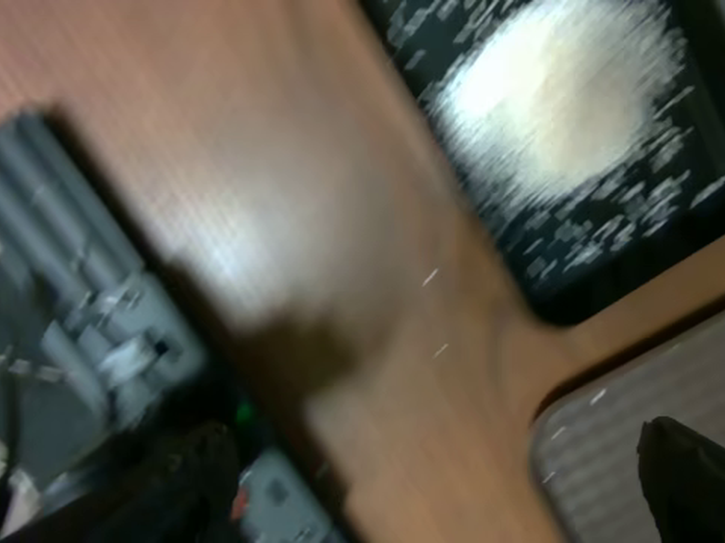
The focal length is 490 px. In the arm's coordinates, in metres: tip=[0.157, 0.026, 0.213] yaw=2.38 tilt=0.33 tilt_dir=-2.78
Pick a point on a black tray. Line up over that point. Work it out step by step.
Black tray: pixel (586, 246)
Spot straight below the gripper: (381, 267)
Offset right in the picture ≈ 0.135 m
Offset up in the picture ≈ 0.013 m
Picture right, in the arm's axes = (cos(yaw), sin(yaw)) = (cos(2.38), sin(2.38)) = (-0.724, 0.690)
Picture up, in the arm's axes = (-sin(yaw), cos(yaw)) = (-0.690, -0.724)
Move = offset right * picture right + offset up * picture up = 0.135 * (-0.724, 0.690) + 0.013 * (-0.690, -0.724) = (-0.107, 0.084) m
Goal = tip + move = (0.157, 0.026) + (-0.107, 0.084) = (0.050, 0.110) m
Distance to move = sqrt((-0.107)^2 + 0.084^2) = 0.136 m
Lined up already (within 0.02 m)? 0.136 >= 0.02, so no
